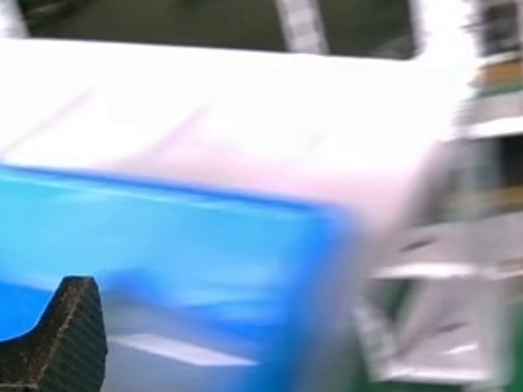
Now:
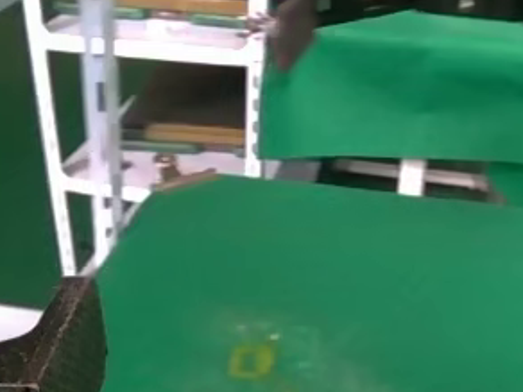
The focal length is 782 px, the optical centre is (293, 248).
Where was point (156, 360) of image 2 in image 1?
out of view
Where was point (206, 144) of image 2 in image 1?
[498, 206]
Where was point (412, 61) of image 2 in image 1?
out of view
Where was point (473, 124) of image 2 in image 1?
out of view
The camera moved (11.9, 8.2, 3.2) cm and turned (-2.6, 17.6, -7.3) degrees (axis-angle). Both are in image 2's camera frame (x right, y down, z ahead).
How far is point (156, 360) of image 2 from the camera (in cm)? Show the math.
Same point in image 1: out of view, so can't triangulate
Depth ~ 56.9 cm
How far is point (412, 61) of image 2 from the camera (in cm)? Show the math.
Same point in image 1: out of view, so can't triangulate
Depth ~ 128.0 cm
